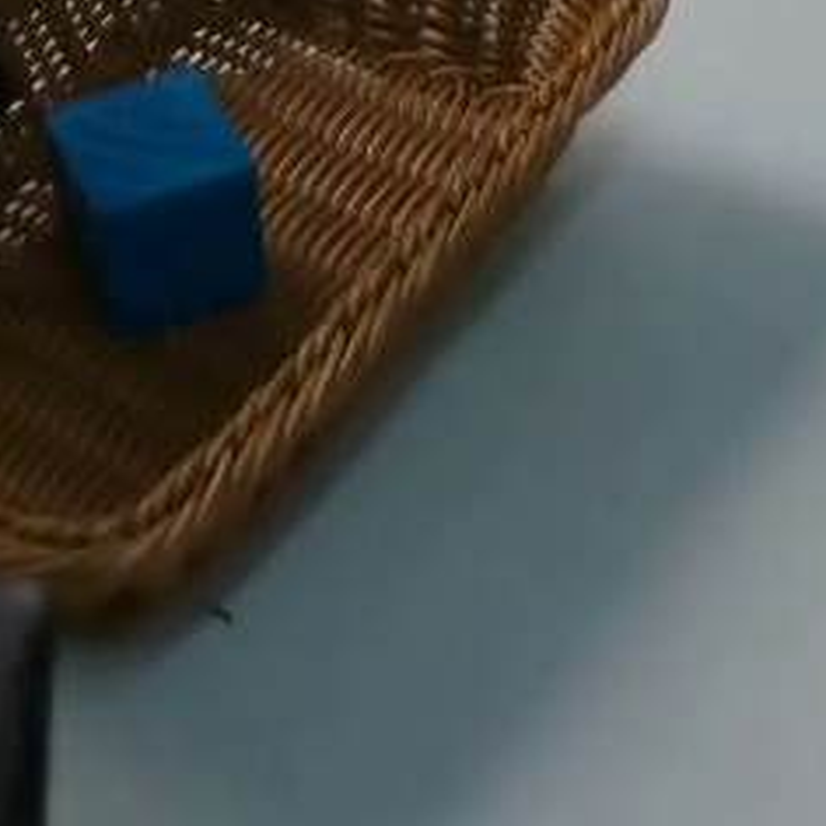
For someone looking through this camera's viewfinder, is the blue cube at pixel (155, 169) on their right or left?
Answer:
Left.
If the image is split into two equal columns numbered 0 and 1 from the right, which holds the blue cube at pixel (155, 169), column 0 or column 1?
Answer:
Column 1.
